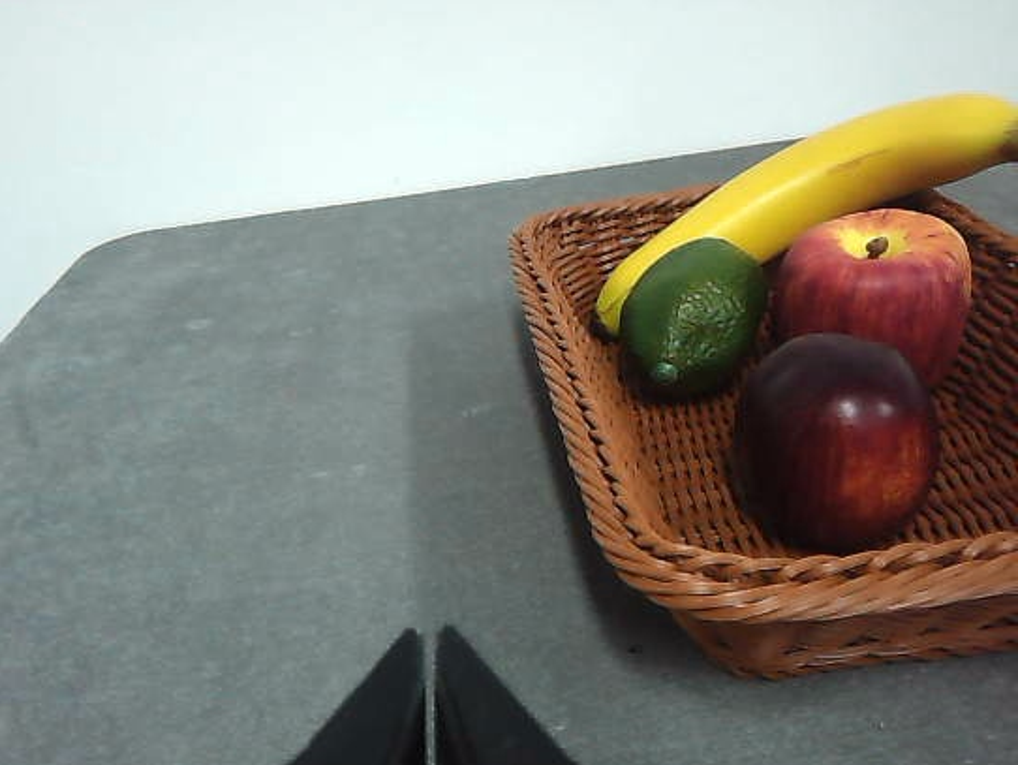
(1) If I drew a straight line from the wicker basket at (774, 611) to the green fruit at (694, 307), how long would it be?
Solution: 6.7 inches
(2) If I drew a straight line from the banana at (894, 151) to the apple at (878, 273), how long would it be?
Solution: 3.9 inches
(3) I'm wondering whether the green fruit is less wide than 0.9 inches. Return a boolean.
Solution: false
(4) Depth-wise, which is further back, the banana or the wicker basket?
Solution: the banana
